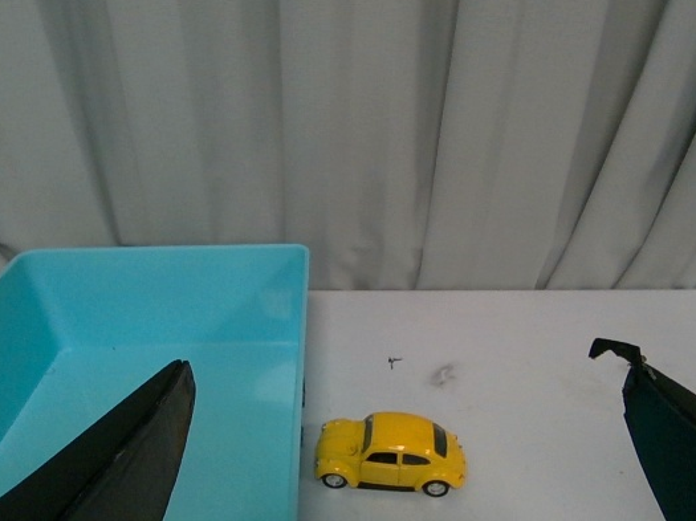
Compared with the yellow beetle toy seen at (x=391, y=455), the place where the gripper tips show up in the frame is higher.
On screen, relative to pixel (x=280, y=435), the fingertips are higher.
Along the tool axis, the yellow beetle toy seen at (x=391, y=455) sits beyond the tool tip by 16.0 cm.
